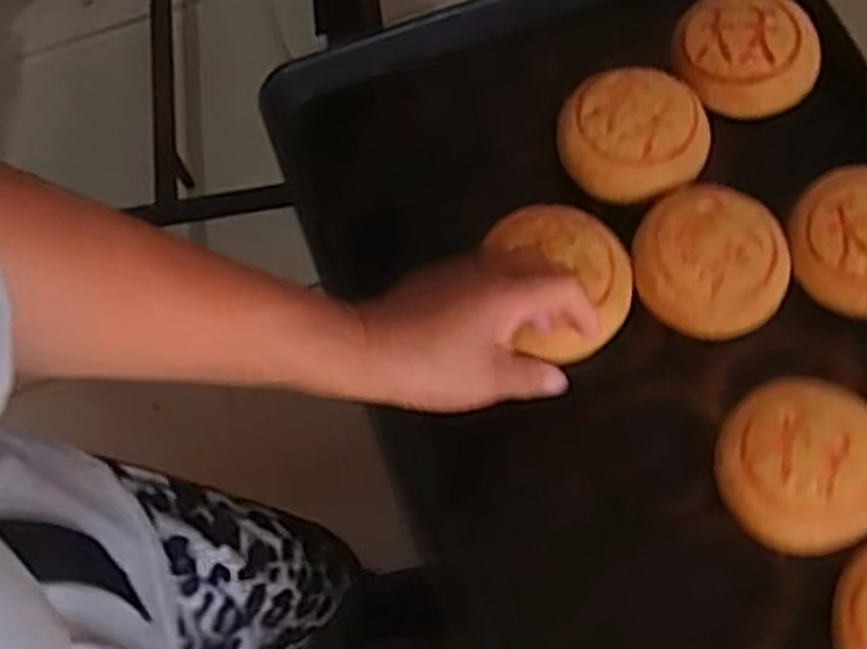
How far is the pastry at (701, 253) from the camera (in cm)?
59.1
